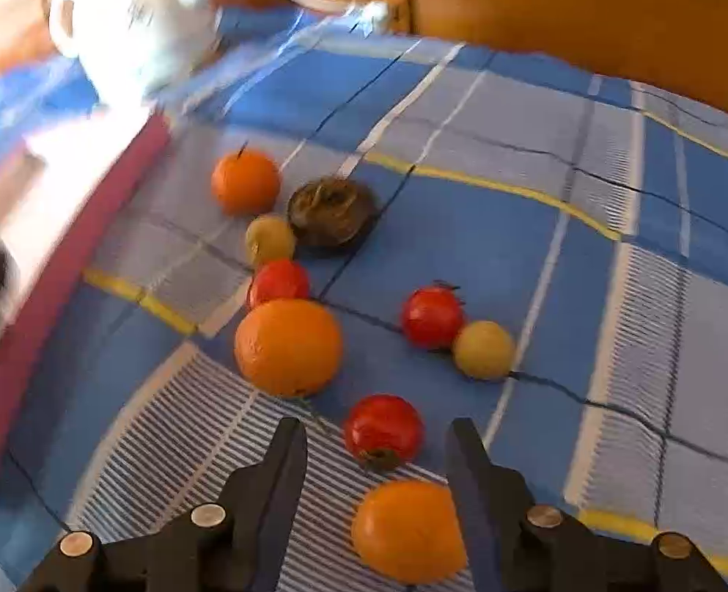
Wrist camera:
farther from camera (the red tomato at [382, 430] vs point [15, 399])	Point [15, 399]
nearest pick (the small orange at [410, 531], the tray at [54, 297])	The small orange
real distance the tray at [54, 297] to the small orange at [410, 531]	223 millimeters
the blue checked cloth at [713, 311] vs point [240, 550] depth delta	121 millimeters
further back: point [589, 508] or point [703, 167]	Point [703, 167]
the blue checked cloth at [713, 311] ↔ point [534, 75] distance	254 millimeters
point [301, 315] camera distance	168 millimeters
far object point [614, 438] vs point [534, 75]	Point [534, 75]
